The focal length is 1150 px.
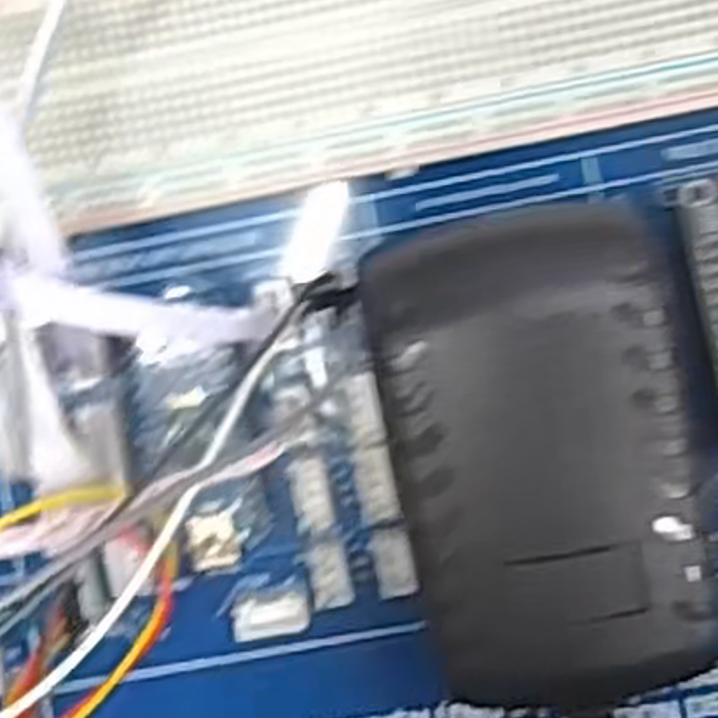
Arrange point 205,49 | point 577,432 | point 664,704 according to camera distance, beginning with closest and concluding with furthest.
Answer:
point 577,432 < point 205,49 < point 664,704

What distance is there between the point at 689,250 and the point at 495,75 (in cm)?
4.5

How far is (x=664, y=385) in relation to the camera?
185 mm

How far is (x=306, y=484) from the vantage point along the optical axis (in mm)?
218

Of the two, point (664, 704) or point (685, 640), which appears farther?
point (664, 704)

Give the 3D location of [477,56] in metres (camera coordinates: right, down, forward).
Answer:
(0.021, -0.054, 0.202)

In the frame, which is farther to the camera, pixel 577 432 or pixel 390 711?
pixel 390 711

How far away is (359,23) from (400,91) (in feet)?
0.047

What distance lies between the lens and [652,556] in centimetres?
18.8

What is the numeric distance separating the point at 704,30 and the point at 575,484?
83 millimetres

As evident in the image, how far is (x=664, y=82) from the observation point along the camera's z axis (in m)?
0.202

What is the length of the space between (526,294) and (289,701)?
96mm

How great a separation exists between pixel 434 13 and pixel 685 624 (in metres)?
0.110

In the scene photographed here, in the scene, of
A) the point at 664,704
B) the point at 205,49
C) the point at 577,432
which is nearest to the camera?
the point at 577,432

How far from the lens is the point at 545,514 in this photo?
0.612 feet

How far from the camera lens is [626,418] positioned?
0.601ft

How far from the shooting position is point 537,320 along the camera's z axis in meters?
0.181

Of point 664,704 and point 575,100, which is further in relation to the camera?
point 664,704

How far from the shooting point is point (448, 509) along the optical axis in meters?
0.186

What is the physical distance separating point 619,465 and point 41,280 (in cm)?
9.3

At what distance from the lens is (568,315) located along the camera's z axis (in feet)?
0.593

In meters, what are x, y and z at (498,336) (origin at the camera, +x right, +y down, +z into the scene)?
(0.022, -0.004, 0.182)

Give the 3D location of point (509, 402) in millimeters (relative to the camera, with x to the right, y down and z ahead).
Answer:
(23, 6, 184)
